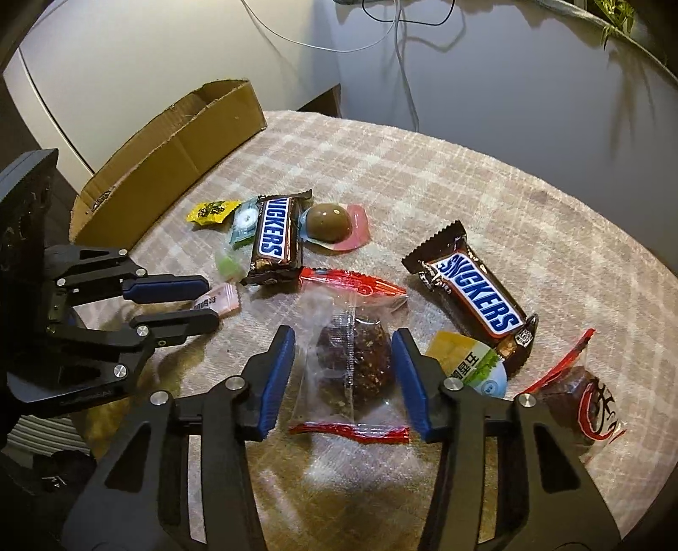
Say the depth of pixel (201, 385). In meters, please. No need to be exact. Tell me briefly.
In camera coordinates, pixel (201, 385) has a depth of 0.13 m.

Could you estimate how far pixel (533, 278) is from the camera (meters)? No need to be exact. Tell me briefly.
Seen from the camera, pixel (533, 278) lies at a depth of 0.12 m.

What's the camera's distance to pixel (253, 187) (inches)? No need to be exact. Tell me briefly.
From the viewpoint of this photo, pixel (253, 187) is 8 in away.

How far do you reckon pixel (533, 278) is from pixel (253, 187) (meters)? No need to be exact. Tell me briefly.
Pixel (253, 187) lies at a distance from pixel (533, 278) of about 0.22 m.

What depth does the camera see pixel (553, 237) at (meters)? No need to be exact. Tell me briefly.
Pixel (553, 237) sits 0.13 m from the camera.

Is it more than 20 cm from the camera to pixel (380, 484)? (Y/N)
N

